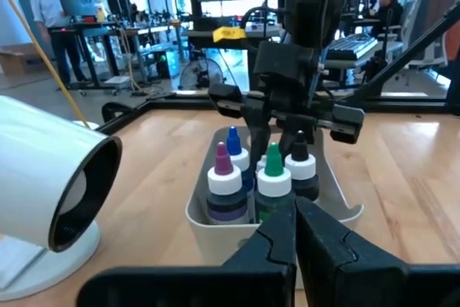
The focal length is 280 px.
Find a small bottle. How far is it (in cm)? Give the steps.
Pixel: (226, 195)
Opposite edges: (207, 184), (241, 182)
Apparent size = sqrt((241 - 207)^2 + (184 - 182)^2) = 34 px
Actual size ≈ 2.7 cm
Distance = focal length * actual size / apparent size = 280 * 2.7 / 34 = 22.2 cm
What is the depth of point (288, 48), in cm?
26.6
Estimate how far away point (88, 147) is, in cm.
22.3
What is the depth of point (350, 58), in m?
0.850
